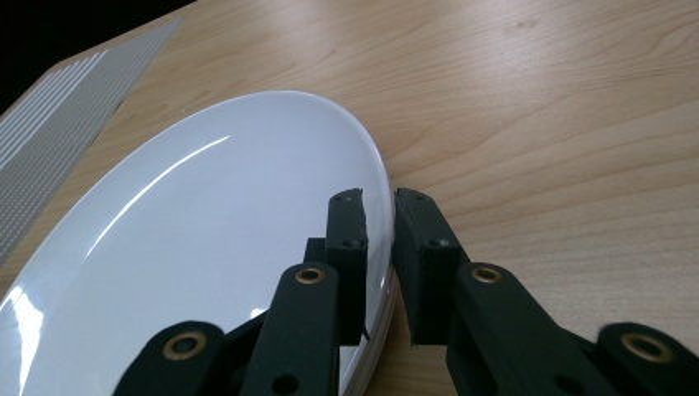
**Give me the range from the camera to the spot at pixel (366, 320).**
approximately 8.8 centimetres

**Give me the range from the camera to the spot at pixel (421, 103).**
approximately 18.9 centimetres

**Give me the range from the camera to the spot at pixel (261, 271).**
approximately 15.7 centimetres

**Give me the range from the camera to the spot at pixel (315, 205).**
approximately 16.3 centimetres

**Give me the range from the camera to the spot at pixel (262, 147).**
approximately 19.5 centimetres

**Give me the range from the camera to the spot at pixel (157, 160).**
approximately 21.7 centimetres

